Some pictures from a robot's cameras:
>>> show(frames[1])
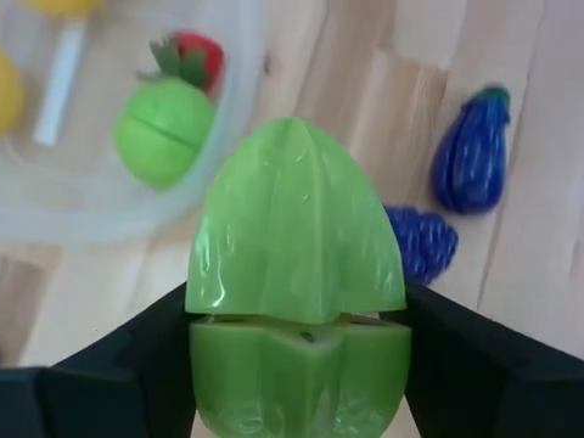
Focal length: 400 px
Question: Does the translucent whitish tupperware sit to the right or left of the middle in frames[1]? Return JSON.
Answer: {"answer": "left"}

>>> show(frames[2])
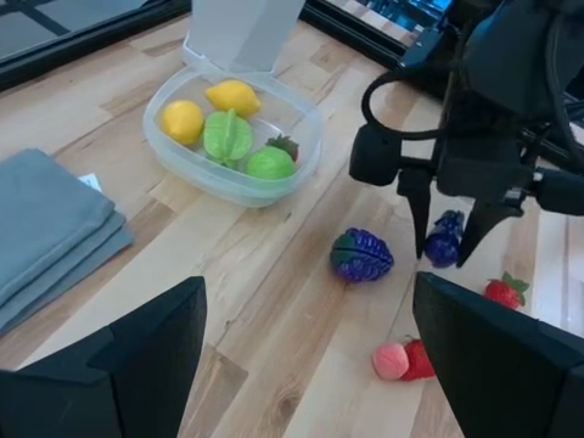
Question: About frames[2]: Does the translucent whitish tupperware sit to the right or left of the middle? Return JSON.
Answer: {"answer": "left"}

